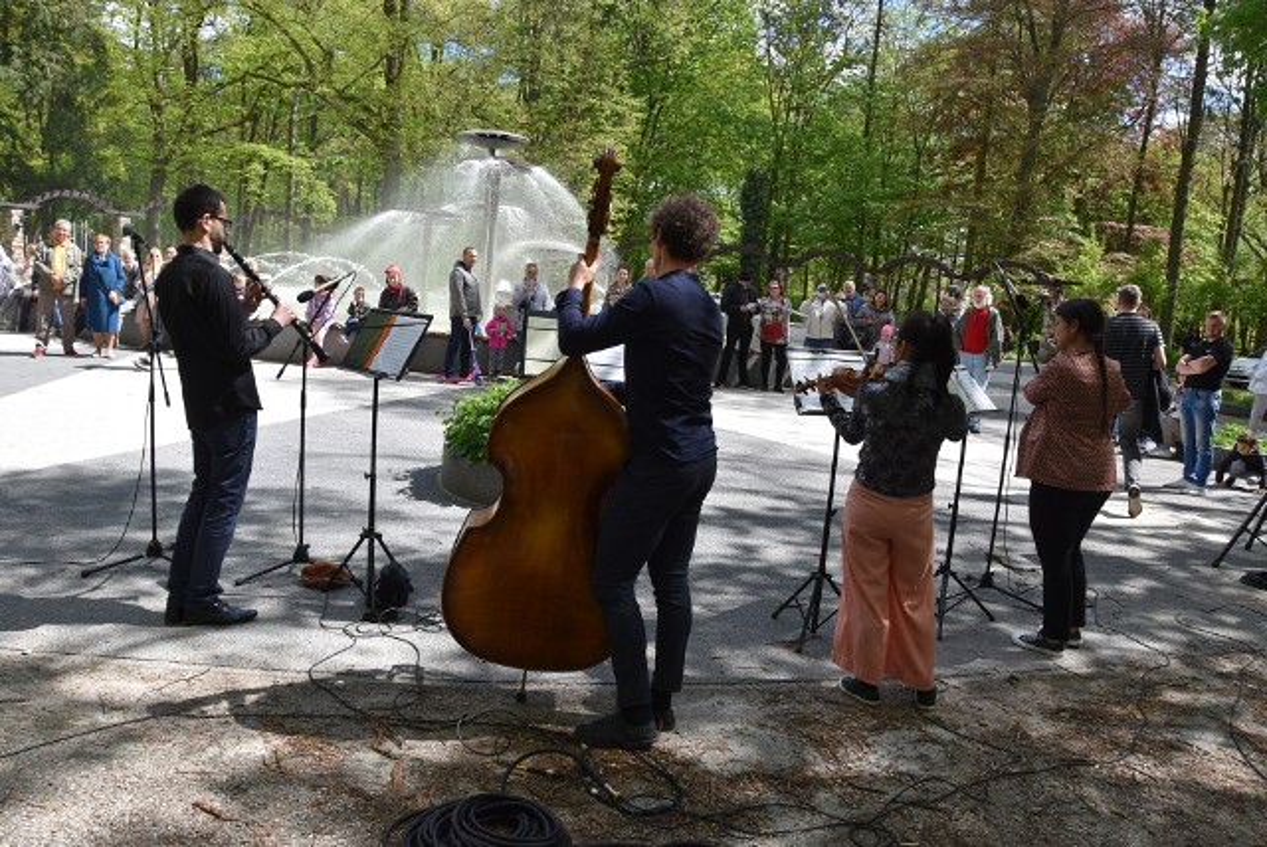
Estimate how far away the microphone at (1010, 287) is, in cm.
596.9
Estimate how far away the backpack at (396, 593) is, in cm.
531.6
